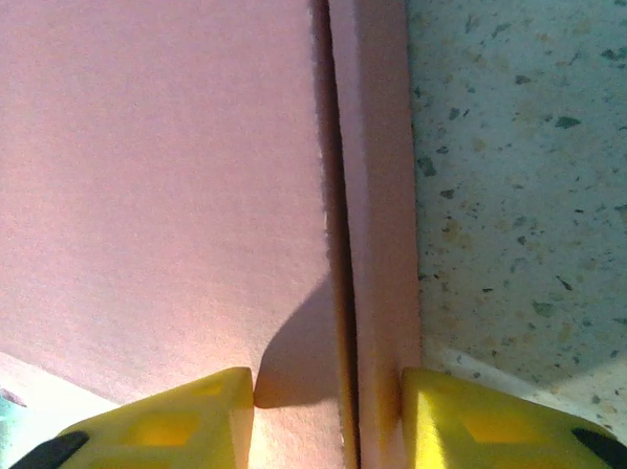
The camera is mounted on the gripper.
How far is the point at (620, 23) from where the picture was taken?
7 cm
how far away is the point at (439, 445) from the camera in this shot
6 cm
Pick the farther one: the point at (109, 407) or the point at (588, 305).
The point at (109, 407)
